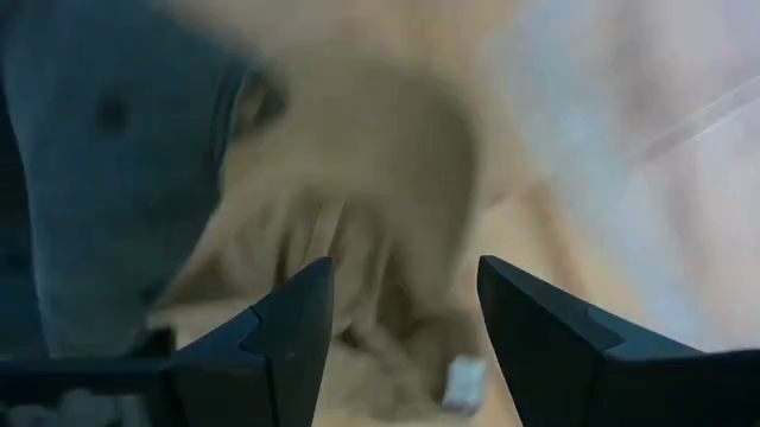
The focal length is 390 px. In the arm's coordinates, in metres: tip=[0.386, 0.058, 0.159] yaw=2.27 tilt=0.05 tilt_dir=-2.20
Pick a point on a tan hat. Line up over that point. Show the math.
Tan hat: pixel (358, 178)
Spot straight below the gripper: (398, 173)
Offset right in the image ≈ -0.026 m
Offset up in the image ≈ -0.004 m
Image right, in the arm's axes = (cos(yaw), sin(yaw)) = (cos(2.27), sin(2.27)) = (-0.644, 0.765)
Image up, in the arm's axes = (-sin(yaw), cos(yaw)) = (-0.765, -0.644)
Move = offset right × image right + offset up × image up = -0.026 × (-0.644, 0.765) + (-0.004) × (-0.765, -0.644) = (0.020, -0.017) m
Goal = tip + move = (0.386, 0.058) + (0.020, -0.017) = (0.406, 0.041) m
Distance to move = √(0.020² + (-0.017)²) = 0.026 m
Lined up already (within 0.02 m)? 0.026 ≥ 0.02, so no
